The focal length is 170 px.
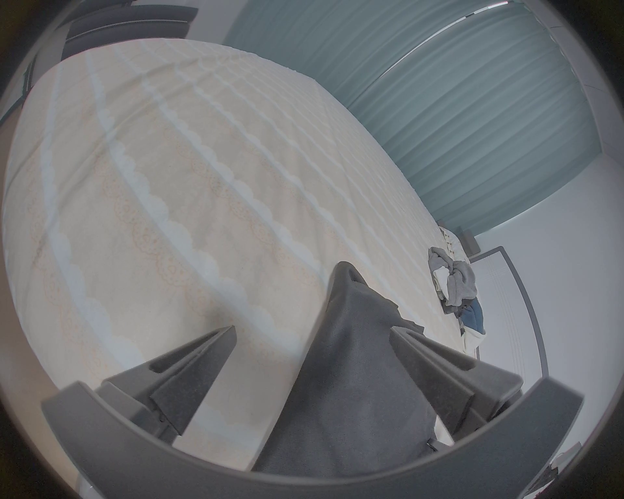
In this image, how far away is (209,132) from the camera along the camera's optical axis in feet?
0.51

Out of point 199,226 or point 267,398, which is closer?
point 267,398

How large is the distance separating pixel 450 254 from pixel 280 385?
128.7 centimetres

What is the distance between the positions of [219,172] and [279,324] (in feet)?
0.50

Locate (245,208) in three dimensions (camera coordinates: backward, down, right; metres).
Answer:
(-0.150, -0.038, -0.061)

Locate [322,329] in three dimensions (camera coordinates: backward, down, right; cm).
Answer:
(-13.7, 6.9, 1.0)

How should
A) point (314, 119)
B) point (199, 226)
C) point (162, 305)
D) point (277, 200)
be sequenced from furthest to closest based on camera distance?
point (314, 119) → point (277, 200) → point (199, 226) → point (162, 305)

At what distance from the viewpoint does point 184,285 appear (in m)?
0.09

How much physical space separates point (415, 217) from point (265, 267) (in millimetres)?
704

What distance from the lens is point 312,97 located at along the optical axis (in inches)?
20.03

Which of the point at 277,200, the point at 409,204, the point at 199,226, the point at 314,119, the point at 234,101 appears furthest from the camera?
the point at 409,204

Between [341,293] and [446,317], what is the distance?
0.52 metres

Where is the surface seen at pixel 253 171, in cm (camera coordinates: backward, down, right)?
(-17.4, -8.9, -6.5)

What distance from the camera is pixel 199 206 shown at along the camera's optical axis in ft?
0.40

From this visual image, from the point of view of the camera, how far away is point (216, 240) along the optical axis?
0.398 feet

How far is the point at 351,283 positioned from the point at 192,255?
0.479ft

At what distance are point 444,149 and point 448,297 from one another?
1.33 m

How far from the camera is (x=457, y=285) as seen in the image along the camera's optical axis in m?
0.39

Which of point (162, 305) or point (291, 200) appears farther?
point (291, 200)

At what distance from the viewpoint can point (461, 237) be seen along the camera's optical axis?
52.15 inches

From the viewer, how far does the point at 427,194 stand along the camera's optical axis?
131.4 cm

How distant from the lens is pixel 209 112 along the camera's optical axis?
0.17 meters

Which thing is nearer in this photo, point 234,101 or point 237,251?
point 237,251
